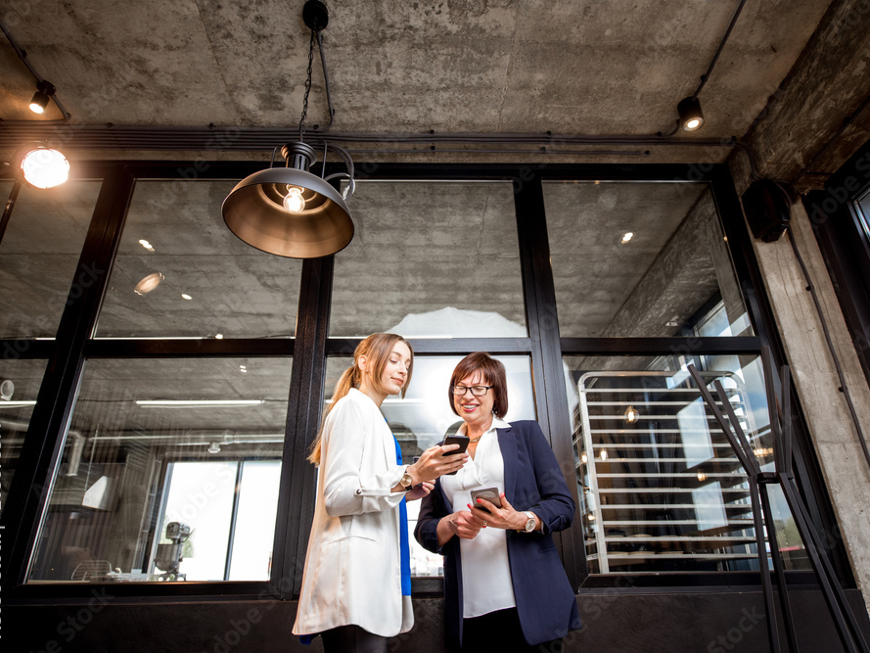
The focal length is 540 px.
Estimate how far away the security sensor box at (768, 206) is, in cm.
319.5
